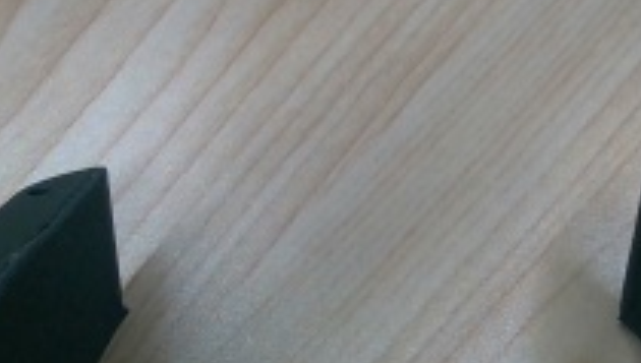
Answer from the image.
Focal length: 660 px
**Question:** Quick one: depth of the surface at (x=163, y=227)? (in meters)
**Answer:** ~0.109m

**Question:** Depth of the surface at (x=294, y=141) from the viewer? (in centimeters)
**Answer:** ~11.7cm

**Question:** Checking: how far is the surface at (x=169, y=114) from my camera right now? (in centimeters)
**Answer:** ~11.9cm

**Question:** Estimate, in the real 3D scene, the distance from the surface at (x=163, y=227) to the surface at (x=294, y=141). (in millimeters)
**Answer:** ~27mm

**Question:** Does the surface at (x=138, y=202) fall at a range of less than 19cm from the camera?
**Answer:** yes

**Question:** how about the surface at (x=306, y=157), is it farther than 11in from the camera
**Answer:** no

